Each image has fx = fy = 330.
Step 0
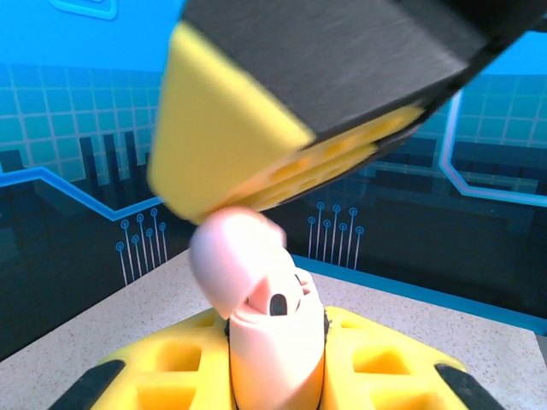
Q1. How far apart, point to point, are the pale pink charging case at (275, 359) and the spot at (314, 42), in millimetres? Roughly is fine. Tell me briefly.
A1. Straight line: 59 millimetres.

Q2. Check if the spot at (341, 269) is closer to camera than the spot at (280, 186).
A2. no

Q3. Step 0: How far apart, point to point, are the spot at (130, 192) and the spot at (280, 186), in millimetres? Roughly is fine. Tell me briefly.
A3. Looks like 615 millimetres.

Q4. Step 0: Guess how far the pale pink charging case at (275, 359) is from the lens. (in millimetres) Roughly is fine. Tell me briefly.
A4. Close to 63 millimetres.

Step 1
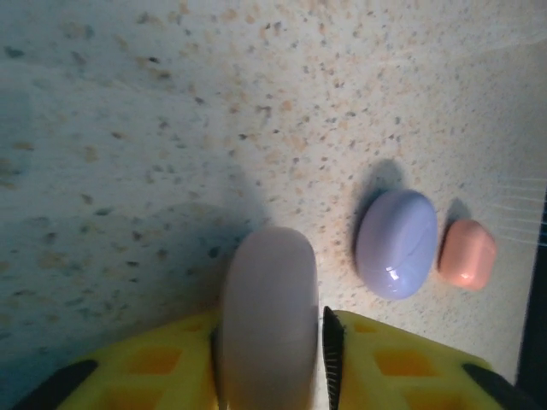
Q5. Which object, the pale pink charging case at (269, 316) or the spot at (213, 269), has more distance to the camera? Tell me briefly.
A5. the spot at (213, 269)

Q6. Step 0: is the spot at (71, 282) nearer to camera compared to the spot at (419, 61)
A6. no

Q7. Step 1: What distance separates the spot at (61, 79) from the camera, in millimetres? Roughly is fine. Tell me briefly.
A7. Close to 63 millimetres.

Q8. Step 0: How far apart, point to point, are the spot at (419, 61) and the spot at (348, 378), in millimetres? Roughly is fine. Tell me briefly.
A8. My estimate is 59 millimetres.

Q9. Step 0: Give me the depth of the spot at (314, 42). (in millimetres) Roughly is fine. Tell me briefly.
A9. Estimated at 59 millimetres.

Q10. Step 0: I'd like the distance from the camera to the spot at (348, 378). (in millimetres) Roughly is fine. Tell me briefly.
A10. Roughly 61 millimetres from the viewpoint.

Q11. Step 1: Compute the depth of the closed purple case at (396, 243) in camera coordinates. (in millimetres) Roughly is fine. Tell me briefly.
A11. About 130 millimetres.

